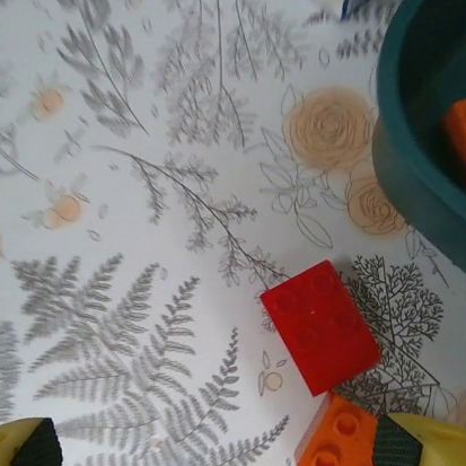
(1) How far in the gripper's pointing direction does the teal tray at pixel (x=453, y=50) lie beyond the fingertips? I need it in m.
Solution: 0.143 metres from the fingertips.
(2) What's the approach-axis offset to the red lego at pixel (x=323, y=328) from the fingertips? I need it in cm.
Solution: 7.6 centimetres forward.
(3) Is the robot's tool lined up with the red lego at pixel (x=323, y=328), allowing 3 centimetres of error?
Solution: No
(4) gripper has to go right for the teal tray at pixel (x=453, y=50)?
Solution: Yes
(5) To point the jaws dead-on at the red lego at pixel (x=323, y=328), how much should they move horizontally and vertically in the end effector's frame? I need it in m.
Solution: In the gripper's own frame, pointing the fingers straight at the red lego at pixel (x=323, y=328) calls for a shift of 0.043 metres right and 0.022 metres down.
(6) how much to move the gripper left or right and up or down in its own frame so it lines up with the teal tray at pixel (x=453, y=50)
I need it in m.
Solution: Move the gripper 0.105 metres right and 0.078 metres up.
